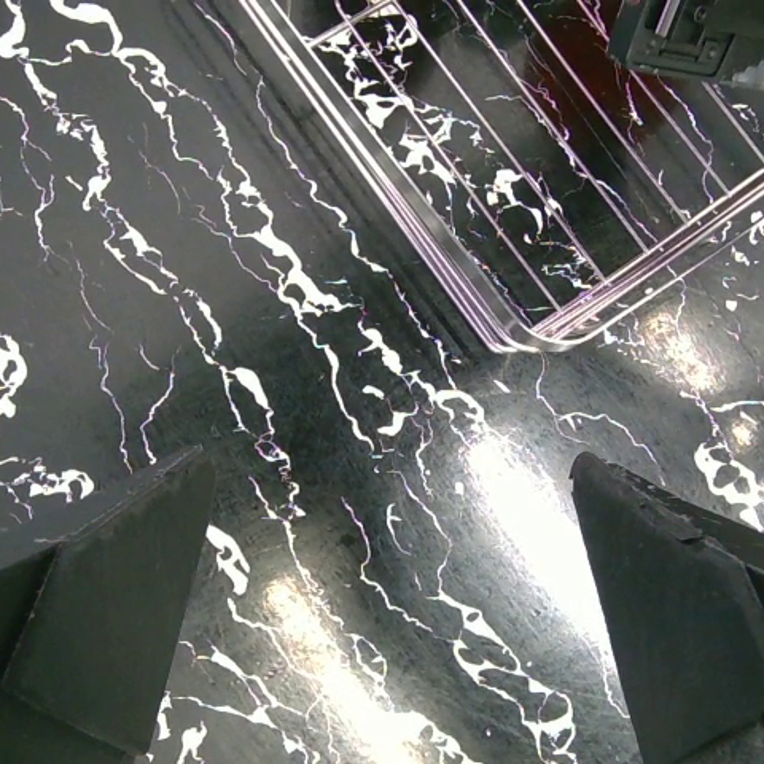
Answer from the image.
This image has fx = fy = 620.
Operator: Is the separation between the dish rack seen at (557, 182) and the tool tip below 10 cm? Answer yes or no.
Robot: No
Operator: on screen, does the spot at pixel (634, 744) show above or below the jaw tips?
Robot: Below
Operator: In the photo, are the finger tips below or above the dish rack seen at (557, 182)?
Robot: Below
